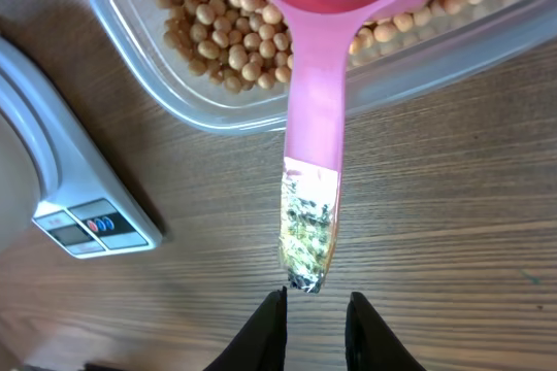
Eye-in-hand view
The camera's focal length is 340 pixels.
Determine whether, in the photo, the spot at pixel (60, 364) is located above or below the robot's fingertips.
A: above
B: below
B

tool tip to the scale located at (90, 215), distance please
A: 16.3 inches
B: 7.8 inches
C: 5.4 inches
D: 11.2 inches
D

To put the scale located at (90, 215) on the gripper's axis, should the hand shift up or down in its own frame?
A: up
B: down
B

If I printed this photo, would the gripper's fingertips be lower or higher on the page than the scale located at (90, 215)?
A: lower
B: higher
A

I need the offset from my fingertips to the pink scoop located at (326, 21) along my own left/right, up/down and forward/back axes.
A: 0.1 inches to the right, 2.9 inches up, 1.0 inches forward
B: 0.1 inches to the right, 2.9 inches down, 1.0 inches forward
A

